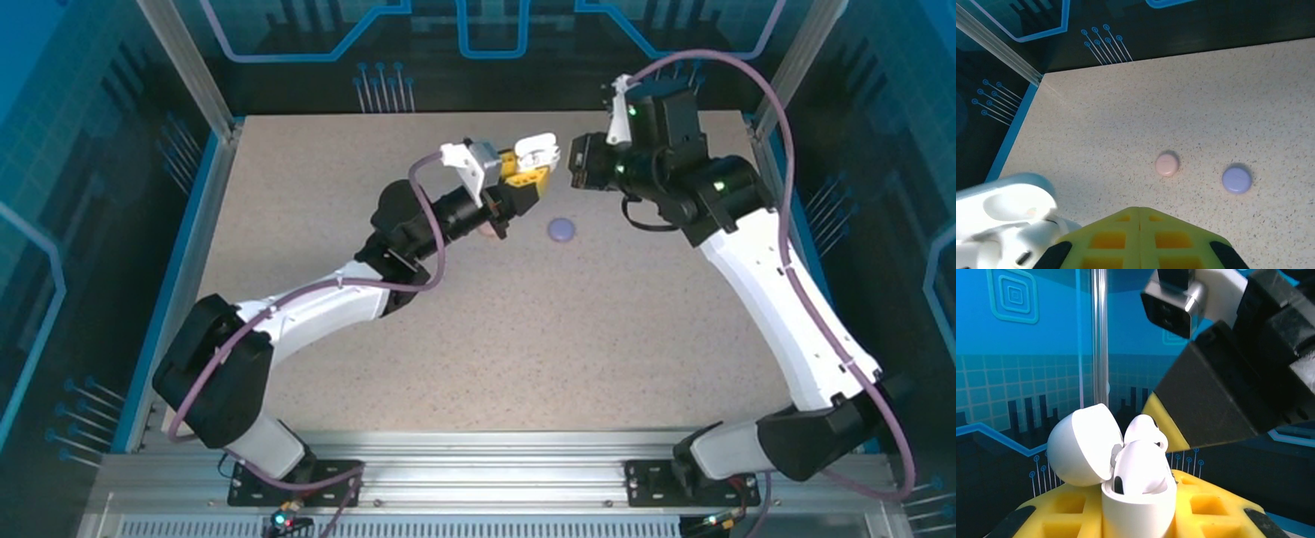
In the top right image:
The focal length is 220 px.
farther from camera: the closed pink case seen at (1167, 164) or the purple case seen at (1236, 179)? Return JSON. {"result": "closed pink case"}
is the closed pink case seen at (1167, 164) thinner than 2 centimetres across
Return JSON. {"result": false}
